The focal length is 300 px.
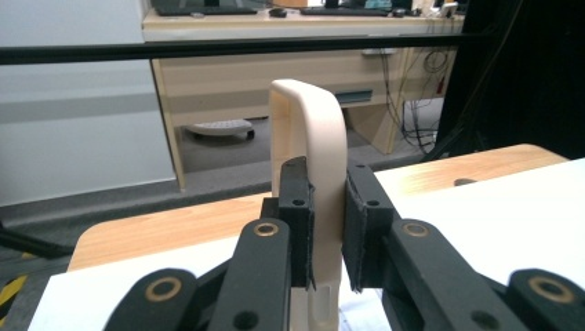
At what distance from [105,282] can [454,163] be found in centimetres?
54.2

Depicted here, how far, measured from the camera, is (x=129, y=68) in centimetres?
112.0

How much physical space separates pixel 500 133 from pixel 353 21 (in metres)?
0.873

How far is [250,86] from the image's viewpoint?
4.391ft

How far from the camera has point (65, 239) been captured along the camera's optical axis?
3.870 feet

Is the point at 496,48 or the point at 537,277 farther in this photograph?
the point at 496,48

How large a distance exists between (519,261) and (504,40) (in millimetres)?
1223

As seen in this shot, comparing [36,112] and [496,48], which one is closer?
[36,112]

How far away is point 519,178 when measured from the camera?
457 mm

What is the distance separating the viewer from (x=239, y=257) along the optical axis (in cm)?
6.3

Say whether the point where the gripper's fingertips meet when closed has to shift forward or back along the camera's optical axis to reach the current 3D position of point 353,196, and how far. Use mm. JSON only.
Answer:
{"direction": "back", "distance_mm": 28}

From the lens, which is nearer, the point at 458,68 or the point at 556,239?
the point at 556,239

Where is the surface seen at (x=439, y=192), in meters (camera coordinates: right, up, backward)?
(0.206, -0.038, -0.421)

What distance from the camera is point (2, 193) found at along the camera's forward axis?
121.5 centimetres

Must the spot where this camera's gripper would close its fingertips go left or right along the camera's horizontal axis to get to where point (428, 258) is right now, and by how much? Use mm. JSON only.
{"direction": "right", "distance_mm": 19}

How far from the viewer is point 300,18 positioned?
4.339ft

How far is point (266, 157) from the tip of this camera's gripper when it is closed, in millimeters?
1627

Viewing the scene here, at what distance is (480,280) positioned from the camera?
5.5 centimetres

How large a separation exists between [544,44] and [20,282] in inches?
85.42

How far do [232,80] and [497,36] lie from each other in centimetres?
111.3

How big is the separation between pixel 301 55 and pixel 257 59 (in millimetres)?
200

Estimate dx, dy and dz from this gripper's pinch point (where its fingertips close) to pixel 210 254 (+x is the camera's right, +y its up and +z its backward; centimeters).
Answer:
(-9.8, -8.8, -20.5)

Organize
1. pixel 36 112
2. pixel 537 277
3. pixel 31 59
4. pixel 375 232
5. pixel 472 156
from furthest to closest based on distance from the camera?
pixel 36 112, pixel 31 59, pixel 472 156, pixel 375 232, pixel 537 277

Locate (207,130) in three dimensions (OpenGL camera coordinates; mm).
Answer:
(-515, 209, -1792)

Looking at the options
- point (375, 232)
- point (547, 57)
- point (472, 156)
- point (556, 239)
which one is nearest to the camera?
point (375, 232)

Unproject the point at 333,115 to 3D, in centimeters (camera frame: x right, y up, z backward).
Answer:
(1.2, 1.6, -9.4)

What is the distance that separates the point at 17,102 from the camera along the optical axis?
1063 millimetres
